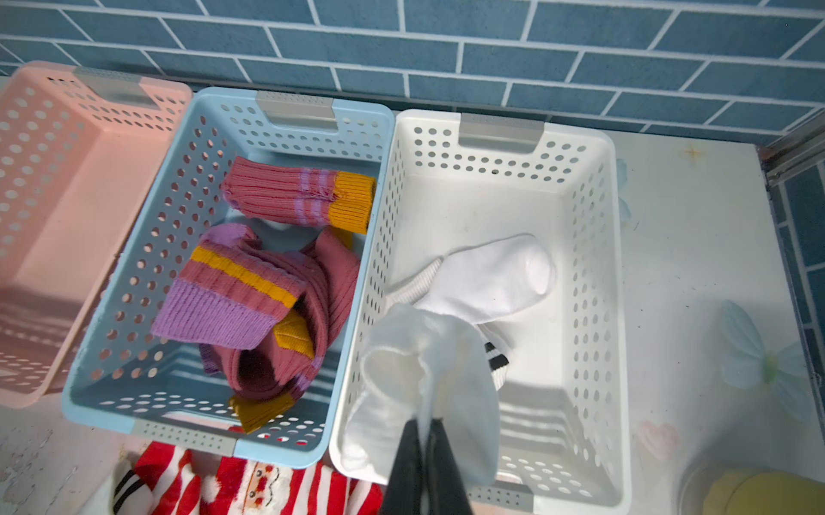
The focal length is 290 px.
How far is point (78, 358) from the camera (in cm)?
22.6
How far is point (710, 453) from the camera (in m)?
0.277
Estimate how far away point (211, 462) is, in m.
0.280
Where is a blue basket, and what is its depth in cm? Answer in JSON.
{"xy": [139, 387], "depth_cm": 26.5}
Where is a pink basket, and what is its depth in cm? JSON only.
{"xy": [87, 124], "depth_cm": 37.0}
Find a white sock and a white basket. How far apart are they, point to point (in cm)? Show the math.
White sock: pixel (491, 280), depth ~ 31.8 cm
White basket: pixel (488, 177), depth ~ 34.9 cm
Difference across the image ~ 11.3 cm
Depth difference = 34.9 - 31.8 = 3.1 cm
Distance = sqrt(difference across the image**2 + depth difference**2) = sqrt(11.3**2 + 3.1**2) = 11.7 cm
